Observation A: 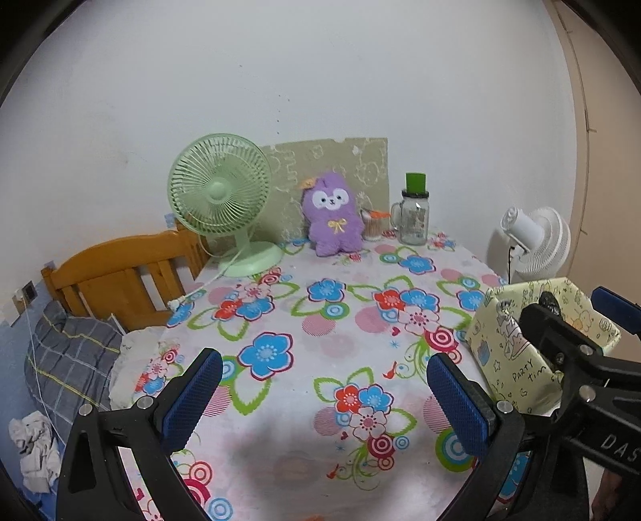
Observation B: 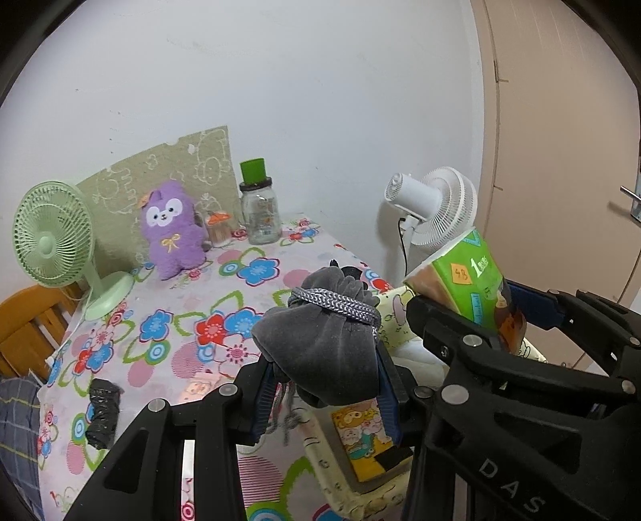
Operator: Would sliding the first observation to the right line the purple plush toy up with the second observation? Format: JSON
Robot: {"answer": "no"}
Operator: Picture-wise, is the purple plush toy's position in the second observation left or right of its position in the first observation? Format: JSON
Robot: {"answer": "left"}
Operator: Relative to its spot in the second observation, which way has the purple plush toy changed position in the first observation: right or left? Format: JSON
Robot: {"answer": "right"}
